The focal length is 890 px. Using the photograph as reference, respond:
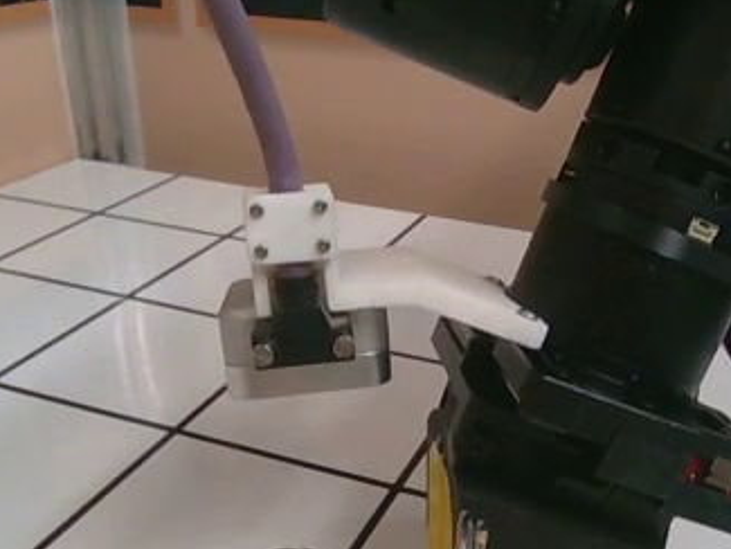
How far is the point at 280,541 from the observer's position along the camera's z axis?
31.1 centimetres

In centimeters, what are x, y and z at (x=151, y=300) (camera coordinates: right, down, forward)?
(-11.5, 1.5, 49.4)

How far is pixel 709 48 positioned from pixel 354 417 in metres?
0.234

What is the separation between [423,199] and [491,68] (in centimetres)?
49.1

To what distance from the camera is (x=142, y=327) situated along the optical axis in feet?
1.518

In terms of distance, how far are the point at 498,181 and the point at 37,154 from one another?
0.375 metres

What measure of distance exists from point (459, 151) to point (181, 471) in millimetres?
398

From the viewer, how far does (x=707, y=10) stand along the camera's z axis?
7.65 inches

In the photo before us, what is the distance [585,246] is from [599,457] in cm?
5.0

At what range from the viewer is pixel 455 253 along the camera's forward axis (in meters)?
0.557

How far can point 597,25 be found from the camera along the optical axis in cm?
20.2

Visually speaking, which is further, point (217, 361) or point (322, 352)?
point (217, 361)

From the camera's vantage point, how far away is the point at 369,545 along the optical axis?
12.08 inches

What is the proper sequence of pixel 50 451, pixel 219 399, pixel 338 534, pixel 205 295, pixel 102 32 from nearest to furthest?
pixel 338 534 < pixel 50 451 < pixel 219 399 < pixel 205 295 < pixel 102 32

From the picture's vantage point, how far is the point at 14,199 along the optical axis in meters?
0.647

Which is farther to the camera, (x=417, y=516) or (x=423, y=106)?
(x=423, y=106)

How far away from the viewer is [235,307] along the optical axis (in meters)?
0.209

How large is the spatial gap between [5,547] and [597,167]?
0.775 feet

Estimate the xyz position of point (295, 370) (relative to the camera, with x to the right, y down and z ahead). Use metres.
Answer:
(-0.016, 0.023, 0.210)

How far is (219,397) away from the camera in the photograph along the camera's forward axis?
15.79 inches

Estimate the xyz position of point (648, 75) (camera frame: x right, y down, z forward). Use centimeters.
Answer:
(6.5, -4.5, 20.3)

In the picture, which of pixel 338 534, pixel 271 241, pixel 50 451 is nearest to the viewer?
pixel 271 241

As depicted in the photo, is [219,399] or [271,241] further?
[219,399]
